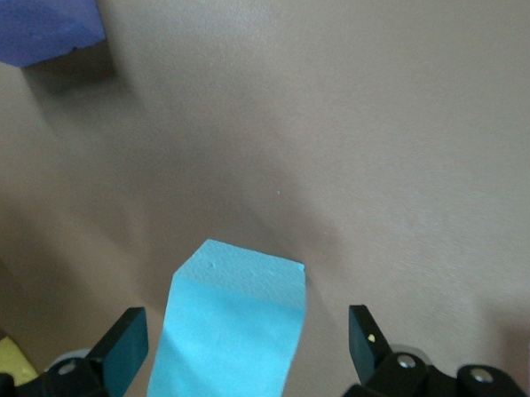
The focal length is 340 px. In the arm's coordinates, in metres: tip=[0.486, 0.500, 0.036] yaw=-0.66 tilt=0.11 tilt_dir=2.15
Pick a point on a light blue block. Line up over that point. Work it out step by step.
Light blue block: pixel (234, 317)
Going straight down, the gripper lands at: (248, 310)
Gap right in the image: about -0.002 m
Gap up in the image: about 0.007 m (measured parallel to the ground, though from here the point appears below the landing spot)
Image right, in the arm's axes = (cos(yaw), sin(yaw)) = (cos(-0.66), sin(-0.66)) = (0.790, -0.613)
Image up, in the arm's axes = (-sin(yaw), cos(yaw)) = (0.613, 0.790)
Move = gap right * image right + gap up * image up = -0.002 * (0.790, -0.613) + 0.007 * (0.613, 0.790) = (0.003, 0.007) m
Goal = tip + move = (0.486, 0.500) + (0.003, 0.007) = (0.489, 0.507) m
Distance to move = sqrt(0.003^2 + 0.007^2) = 0.008 m
Lined up to begin with (within 0.02 m)? 0.008 < 0.02, so yes
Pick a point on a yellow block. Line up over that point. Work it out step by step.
Yellow block: pixel (5, 357)
Going straight down, the gripper lands at: (248, 310)
Gap right in the image: about -0.160 m
Gap up in the image: about -0.051 m
Image right, in the arm's axes = (cos(yaw), sin(yaw)) = (cos(-0.66), sin(-0.66)) = (0.790, -0.613)
Image up, in the arm's axes = (-sin(yaw), cos(yaw)) = (0.613, 0.790)
Move = gap right * image right + gap up * image up = -0.160 * (0.790, -0.613) + (-0.051) * (0.613, 0.790) = (-0.158, 0.058) m
Goal = tip + move = (0.486, 0.500) + (-0.158, 0.058) = (0.328, 0.558) m
Distance to move = sqrt((-0.158)^2 + 0.058^2) = 0.168 m
Lined up to begin with (within 0.02 m)? 0.168 >= 0.02, so no
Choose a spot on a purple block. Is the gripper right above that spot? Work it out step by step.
Purple block: pixel (41, 12)
Going straight down, the gripper lands at: (248, 310)
Gap right in the image: about -0.090 m
Gap up in the image: about 0.139 m
Image right, in the arm's axes = (cos(yaw), sin(yaw)) = (cos(-0.66), sin(-0.66)) = (0.790, -0.613)
Image up, in the arm's axes = (-sin(yaw), cos(yaw)) = (0.613, 0.790)
Move = gap right * image right + gap up * image up = -0.090 * (0.790, -0.613) + 0.139 * (0.613, 0.790) = (0.014, 0.165) m
Goal = tip + move = (0.486, 0.500) + (0.014, 0.165) = (0.500, 0.665) m
Distance to move = sqrt(0.014^2 + 0.165^2) = 0.166 m
Lined up (within 0.02 m)? 0.166 >= 0.02, so no
